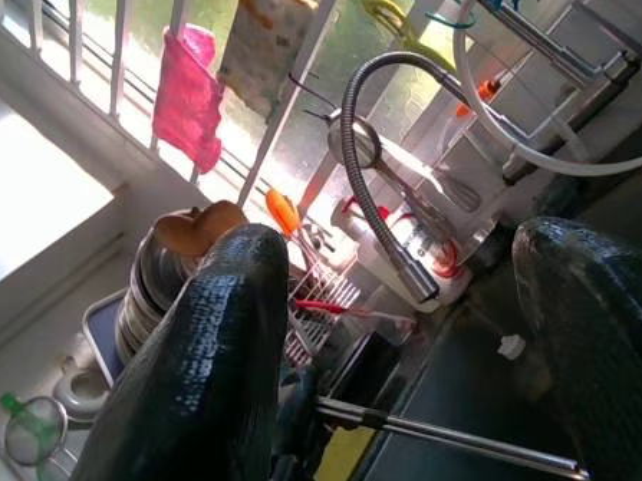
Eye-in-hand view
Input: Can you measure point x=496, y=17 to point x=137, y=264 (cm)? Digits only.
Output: 67.6
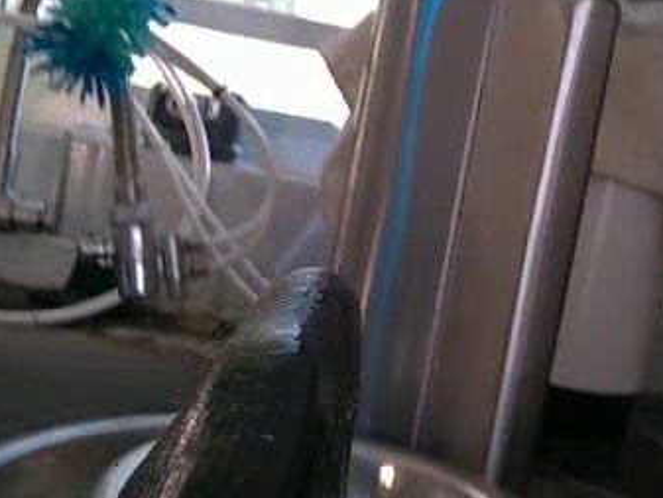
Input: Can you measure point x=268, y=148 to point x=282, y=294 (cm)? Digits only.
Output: 60.5
